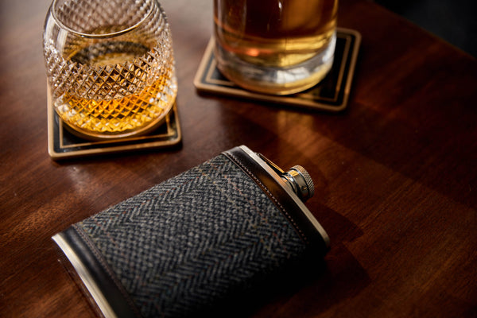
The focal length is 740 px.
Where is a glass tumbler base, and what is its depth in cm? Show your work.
Pixel: (277, 75)
Opposite edges: (222, 73), (329, 70)
Size in the image = sqrt((329 - 222)^2 + (73 - 70)^2) = 107 px
Actual size ≈ 6.7 cm
Distance from the camera = focal length * actual size / size in the image = 740 * 6.7 / 107 = 46.3 cm
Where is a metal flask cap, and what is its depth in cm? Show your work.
Pixel: (300, 182)
Opposite edges: (289, 168), (311, 196)
Size in the image = sqrt((311 - 289)^2 + (196 - 168)^2) = 36 px
Actual size ≈ 1.9 cm
Distance from the camera = focal length * actual size / size in the image = 740 * 1.9 / 36 = 39.1 cm
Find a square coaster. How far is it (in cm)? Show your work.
Pixel: (308, 98)
Opposite edges: (194, 83), (351, 75)
Size in the image = sqrt((351 - 194)^2 + (83 - 75)^2) = 157 px
Actual size ≈ 10.1 cm
Distance from the camera = focal length * actual size / size in the image = 740 * 10.1 / 157 = 47.6 cm
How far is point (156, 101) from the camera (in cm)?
43.5
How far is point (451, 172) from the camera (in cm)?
43.1
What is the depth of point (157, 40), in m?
0.418
